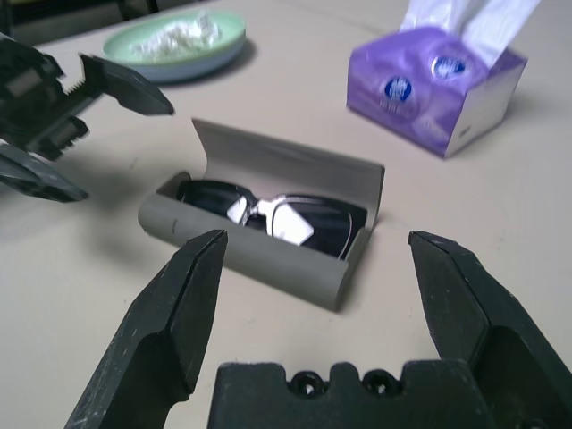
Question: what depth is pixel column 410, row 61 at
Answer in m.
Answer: 0.291

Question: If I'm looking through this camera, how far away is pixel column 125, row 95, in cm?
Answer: 23.5

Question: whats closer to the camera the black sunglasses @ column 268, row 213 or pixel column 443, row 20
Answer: black sunglasses @ column 268, row 213

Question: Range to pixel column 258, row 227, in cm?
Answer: 23.5

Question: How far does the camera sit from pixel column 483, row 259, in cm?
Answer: 22.8

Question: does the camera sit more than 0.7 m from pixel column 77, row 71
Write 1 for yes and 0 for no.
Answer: 0

